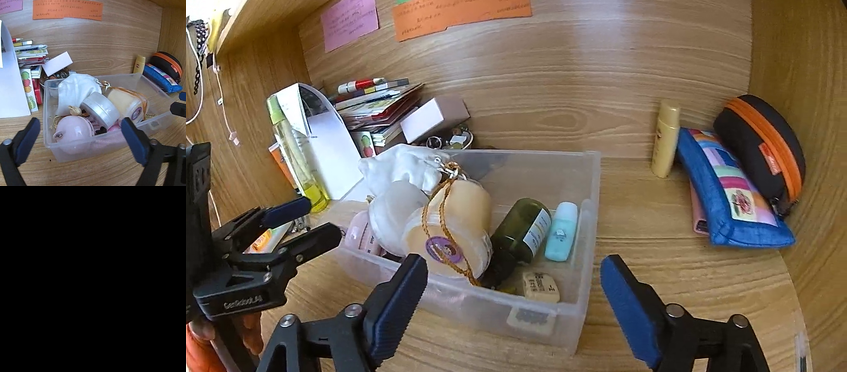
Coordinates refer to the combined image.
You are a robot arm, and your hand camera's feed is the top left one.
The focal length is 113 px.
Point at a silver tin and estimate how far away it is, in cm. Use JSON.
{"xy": [100, 110], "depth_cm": 15.9}
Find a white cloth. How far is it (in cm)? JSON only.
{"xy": [75, 87], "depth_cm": 18.9}
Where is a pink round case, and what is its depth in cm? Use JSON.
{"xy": [73, 131], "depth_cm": 15.0}
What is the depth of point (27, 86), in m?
0.226
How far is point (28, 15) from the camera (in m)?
0.238
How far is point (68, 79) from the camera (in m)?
0.189
